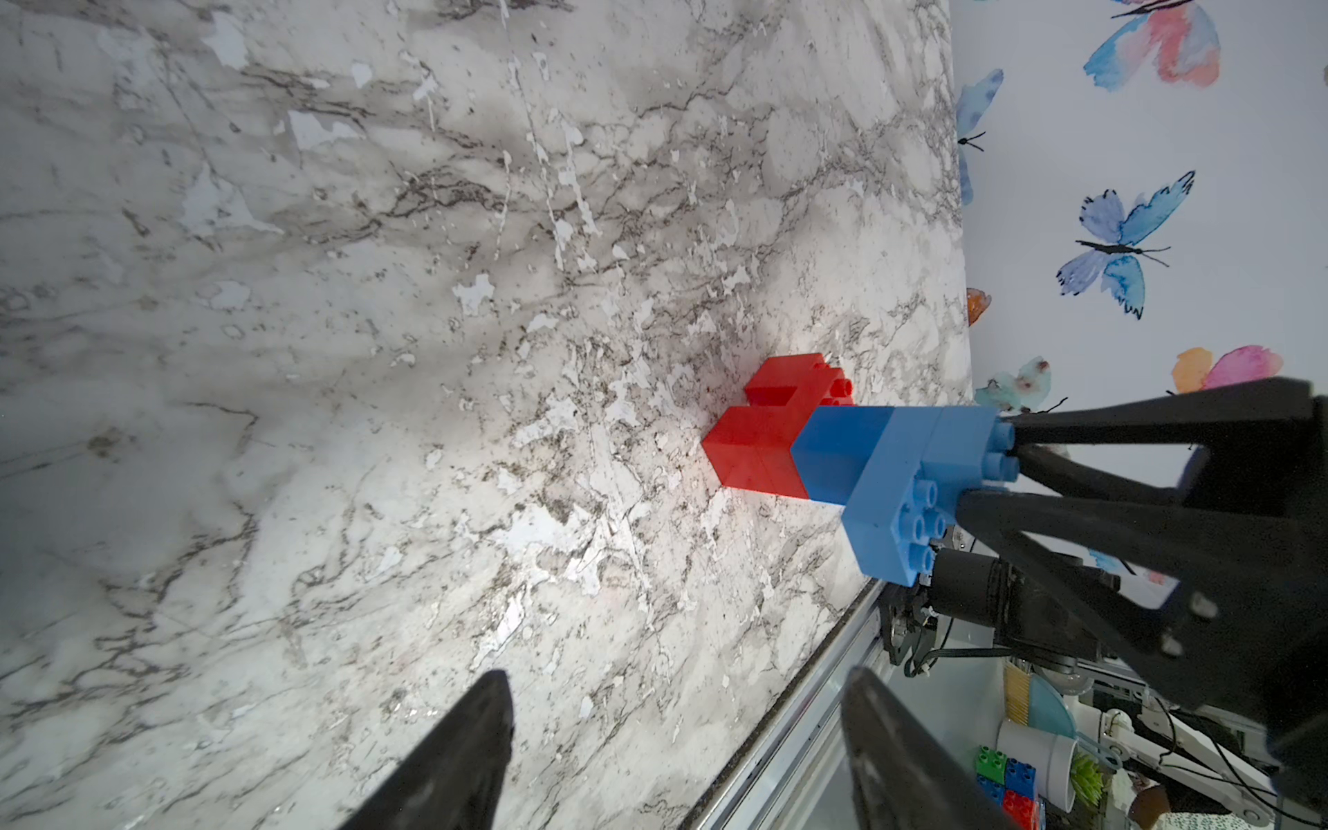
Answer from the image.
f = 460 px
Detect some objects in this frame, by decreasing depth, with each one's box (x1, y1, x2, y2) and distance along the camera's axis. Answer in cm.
- white cylindrical container: [997, 719, 1077, 813]; 66.0 cm
- green blue toy block: [975, 746, 1008, 787]; 65.1 cm
- green blue toy block: [1004, 758, 1037, 800]; 63.1 cm

